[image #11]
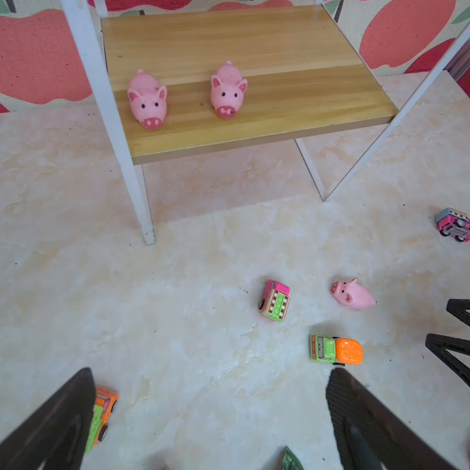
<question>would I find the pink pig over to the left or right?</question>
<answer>Left</answer>
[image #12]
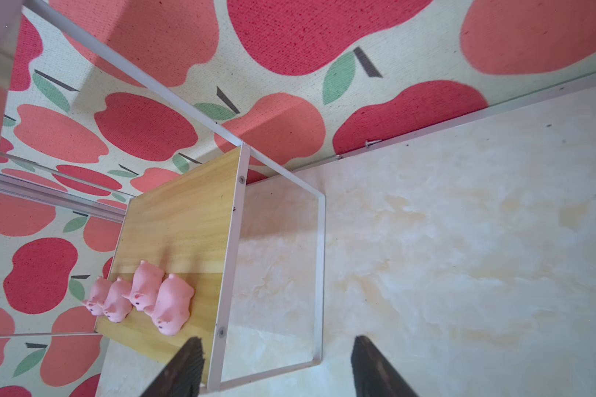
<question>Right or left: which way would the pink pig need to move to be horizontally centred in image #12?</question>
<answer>Right</answer>
